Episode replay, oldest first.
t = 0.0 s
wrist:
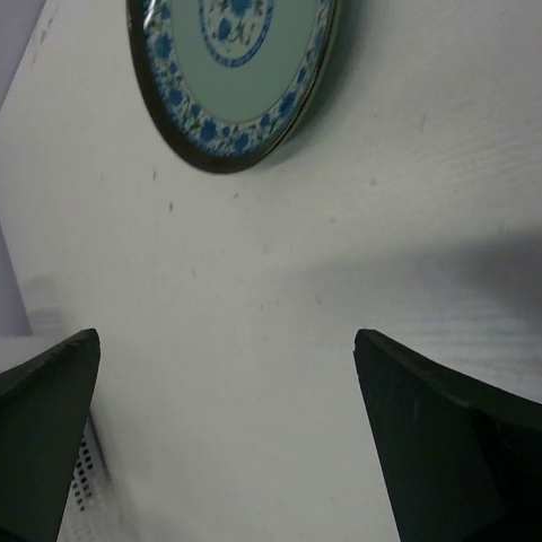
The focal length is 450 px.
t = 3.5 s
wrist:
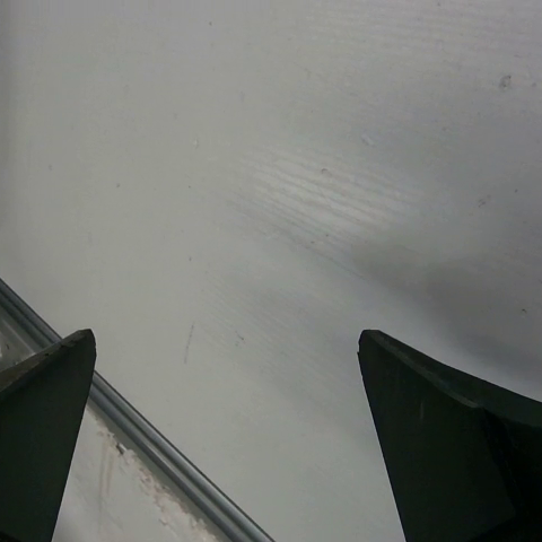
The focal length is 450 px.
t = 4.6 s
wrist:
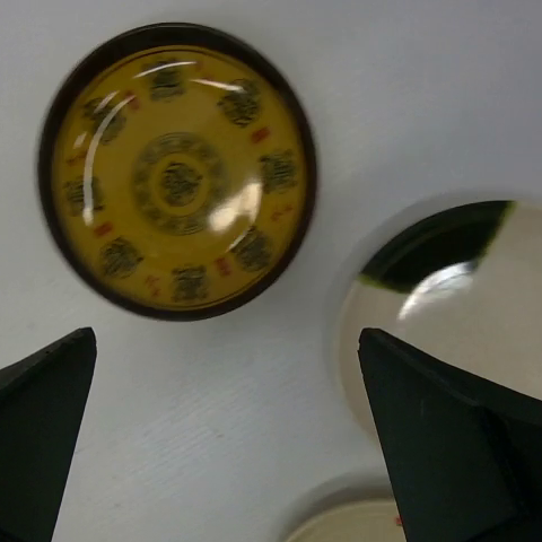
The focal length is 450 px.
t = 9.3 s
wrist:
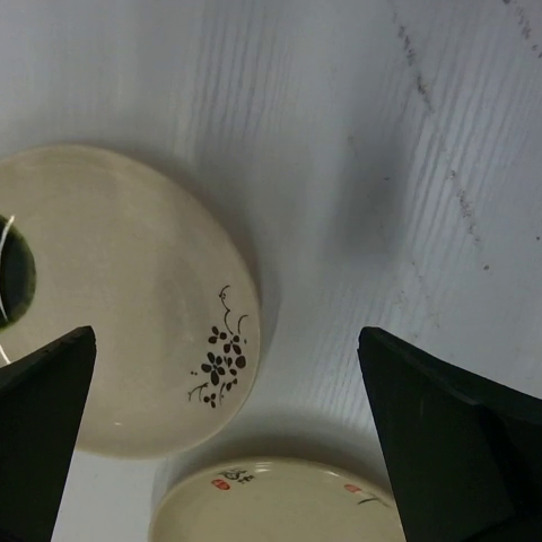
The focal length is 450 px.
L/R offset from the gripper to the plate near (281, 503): 3 cm right
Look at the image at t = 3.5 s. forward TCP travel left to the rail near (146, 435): 5 cm
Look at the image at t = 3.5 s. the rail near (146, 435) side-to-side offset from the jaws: 6 cm left
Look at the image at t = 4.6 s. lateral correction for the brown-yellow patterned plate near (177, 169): left
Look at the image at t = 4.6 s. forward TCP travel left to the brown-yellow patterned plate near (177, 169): 12 cm
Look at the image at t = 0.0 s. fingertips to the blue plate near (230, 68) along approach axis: 14 cm
